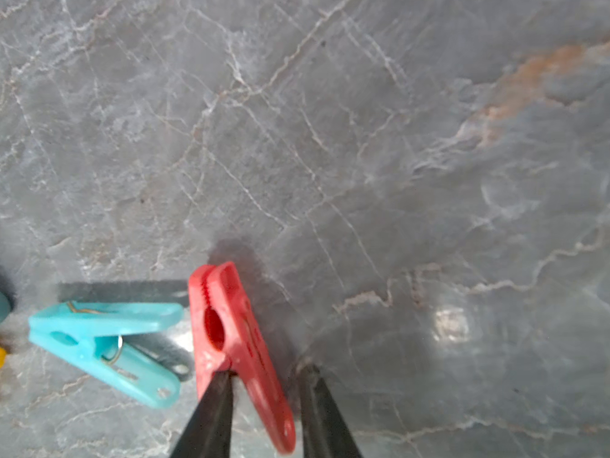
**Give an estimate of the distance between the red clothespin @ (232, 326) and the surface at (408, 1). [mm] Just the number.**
87

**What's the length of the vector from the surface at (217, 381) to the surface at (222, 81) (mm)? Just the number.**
81

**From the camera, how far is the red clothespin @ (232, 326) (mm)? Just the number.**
82

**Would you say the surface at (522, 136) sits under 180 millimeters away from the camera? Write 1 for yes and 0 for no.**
1

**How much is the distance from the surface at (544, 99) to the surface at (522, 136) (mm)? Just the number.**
8

